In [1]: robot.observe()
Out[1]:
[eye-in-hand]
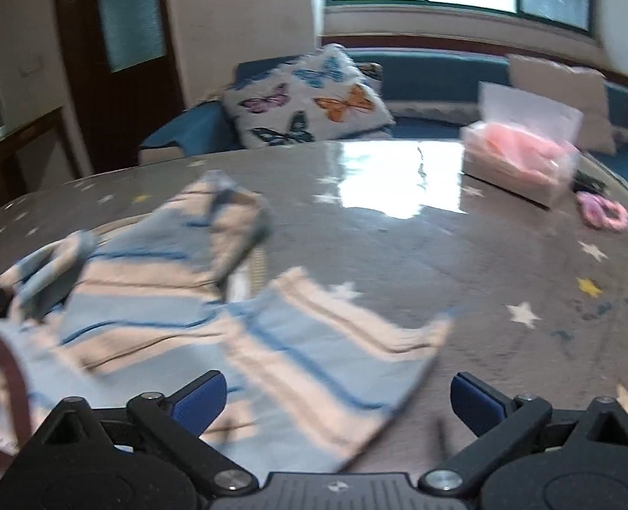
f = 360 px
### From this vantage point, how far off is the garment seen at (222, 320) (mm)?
229 mm

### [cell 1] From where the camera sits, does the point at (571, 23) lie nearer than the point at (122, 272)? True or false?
false

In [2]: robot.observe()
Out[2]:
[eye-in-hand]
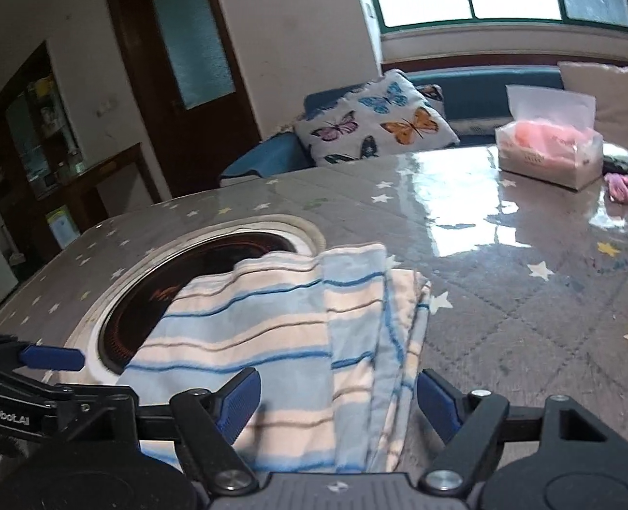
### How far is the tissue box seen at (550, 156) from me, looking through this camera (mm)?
308 mm

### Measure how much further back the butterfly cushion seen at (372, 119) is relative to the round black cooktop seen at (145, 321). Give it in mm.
1124 mm

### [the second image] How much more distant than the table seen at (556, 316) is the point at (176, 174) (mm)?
2288 mm

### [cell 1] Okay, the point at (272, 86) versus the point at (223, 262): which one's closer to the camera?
the point at (223, 262)

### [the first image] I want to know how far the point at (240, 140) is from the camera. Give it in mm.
1522 mm

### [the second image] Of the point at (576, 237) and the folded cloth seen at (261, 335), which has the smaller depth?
the folded cloth seen at (261, 335)

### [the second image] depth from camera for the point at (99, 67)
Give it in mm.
2034 mm

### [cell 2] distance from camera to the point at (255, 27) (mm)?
1730 mm

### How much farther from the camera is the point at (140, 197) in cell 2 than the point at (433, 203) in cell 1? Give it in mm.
2217 mm

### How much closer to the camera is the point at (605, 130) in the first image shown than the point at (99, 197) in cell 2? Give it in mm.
1382 mm

